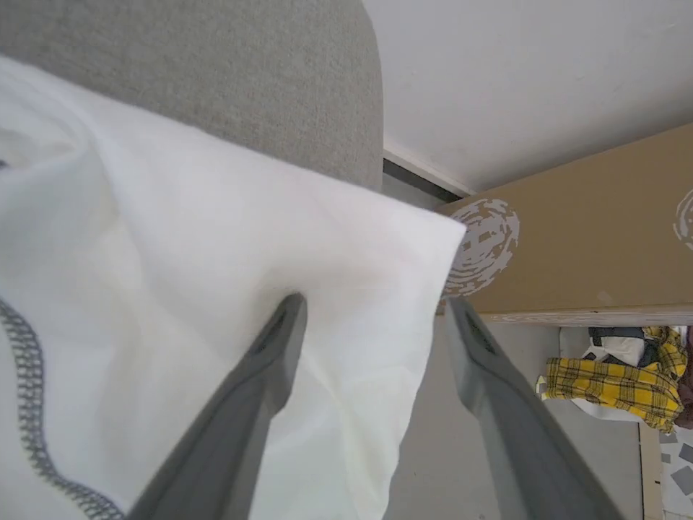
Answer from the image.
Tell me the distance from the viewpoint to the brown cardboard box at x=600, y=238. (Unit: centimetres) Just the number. 49.8
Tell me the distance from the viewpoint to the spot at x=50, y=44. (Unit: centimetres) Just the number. 14.3
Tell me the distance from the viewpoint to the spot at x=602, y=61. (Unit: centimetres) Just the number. 43.6
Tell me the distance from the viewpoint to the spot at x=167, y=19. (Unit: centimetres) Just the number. 17.5
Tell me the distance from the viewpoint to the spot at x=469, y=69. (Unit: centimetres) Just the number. 47.6
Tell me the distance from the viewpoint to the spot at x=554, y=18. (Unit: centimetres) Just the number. 39.5
